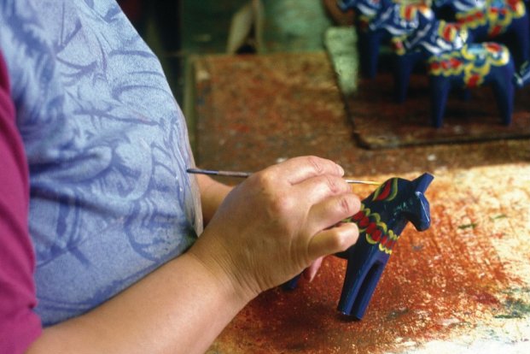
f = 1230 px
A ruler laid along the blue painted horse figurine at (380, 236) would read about 116 mm.
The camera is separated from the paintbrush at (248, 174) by 889 mm.
